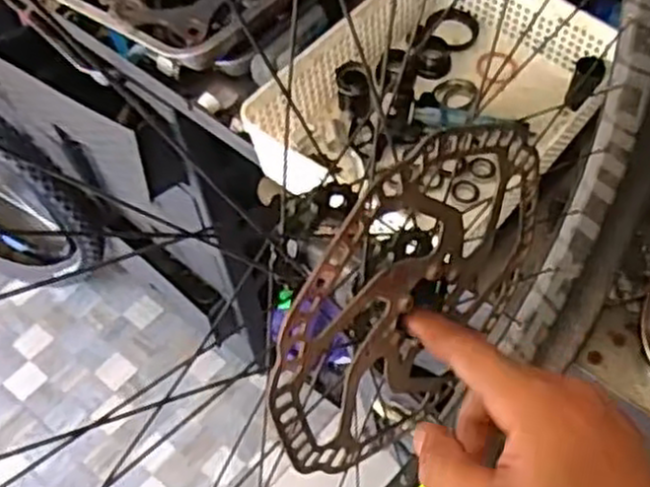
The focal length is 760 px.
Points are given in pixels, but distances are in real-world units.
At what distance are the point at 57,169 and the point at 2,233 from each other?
1.343 ft

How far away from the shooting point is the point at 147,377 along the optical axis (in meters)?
1.741

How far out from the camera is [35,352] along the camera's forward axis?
5.674ft

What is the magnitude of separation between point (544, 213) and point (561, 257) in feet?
0.446

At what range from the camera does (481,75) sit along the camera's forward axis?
82.6 centimetres

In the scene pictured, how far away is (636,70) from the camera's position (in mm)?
532

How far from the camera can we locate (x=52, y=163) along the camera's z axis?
146.5cm

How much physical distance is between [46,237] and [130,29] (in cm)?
109.7

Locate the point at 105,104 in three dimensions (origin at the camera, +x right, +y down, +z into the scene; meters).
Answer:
(-0.302, -0.194, 1.160)

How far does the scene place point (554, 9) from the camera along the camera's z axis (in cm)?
77.3

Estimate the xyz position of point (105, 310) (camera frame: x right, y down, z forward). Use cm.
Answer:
(-46.4, 14.9, 174.9)

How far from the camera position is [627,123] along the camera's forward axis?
1.831 ft

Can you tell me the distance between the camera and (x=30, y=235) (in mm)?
1815

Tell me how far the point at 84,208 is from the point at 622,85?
119.8cm

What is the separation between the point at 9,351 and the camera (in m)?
1.728

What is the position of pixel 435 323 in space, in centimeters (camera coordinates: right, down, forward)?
(5.5, 4.0, 36.8)
